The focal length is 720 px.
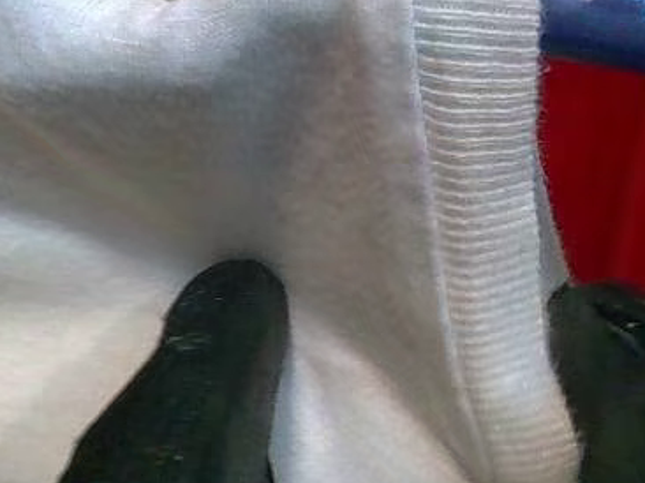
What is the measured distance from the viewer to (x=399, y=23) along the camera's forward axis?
2.73 inches

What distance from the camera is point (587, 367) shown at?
0.258 feet

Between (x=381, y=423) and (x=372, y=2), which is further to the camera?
(x=381, y=423)

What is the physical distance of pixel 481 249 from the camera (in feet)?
0.251

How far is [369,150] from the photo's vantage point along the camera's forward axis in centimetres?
7.7

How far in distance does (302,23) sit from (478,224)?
28mm

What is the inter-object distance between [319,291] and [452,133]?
0.034 m

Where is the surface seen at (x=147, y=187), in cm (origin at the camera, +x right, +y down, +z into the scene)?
(-2.3, -0.7, 9.6)

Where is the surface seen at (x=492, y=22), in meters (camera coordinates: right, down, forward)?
(0.016, -0.021, 0.069)

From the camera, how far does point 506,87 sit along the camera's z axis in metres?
0.071

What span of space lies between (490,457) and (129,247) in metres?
0.058

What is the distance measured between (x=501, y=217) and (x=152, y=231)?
51 millimetres

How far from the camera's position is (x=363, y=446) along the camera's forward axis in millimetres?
98

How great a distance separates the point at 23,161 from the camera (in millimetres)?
96

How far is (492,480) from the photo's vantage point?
81mm

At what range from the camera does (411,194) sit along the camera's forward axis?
0.250ft

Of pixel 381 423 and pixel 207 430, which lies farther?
pixel 381 423

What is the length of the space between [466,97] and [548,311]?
1.16 inches

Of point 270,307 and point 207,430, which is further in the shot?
point 270,307

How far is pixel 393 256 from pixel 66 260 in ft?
0.170

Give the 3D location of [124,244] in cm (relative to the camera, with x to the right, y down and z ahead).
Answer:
(-2.9, 0.1, 10.5)
